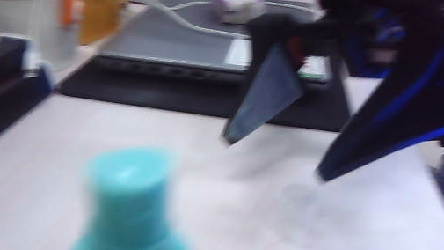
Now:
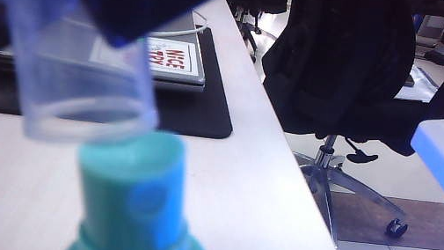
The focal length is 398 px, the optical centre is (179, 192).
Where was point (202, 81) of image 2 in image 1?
[325, 80]
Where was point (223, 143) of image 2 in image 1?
hidden
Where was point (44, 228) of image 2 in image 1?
[193, 196]
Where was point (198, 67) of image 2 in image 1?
[321, 67]
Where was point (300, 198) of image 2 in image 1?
[423, 188]
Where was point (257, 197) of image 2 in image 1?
[378, 185]
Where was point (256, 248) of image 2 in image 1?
[377, 227]
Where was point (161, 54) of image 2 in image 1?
hidden
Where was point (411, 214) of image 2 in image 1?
out of view
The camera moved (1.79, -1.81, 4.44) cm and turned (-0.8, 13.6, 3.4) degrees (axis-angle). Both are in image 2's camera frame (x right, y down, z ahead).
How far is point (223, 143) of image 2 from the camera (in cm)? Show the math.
Match in image 1: hidden, so can't triangulate
Depth by eye ≈ 29.9 cm
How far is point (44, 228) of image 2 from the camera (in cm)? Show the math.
Match in image 1: (193, 196)
Lens distortion: small
With the camera's turn undone = (193, 196) rotated by (0.8, -13.6, -3.4) degrees = (98, 192)
Shift in x = 98 - 44 = 54 px
Pixels from centre = 98 - 179 = -81 px
Depth = (focal length * move right - pixels from centre * move ahead) / shift = (398 * 1.79 - (-81) * 4.44) / 54 = (712.42 - (-359.64)) / 54 = 1072.06 / 54 = 19.9 cm
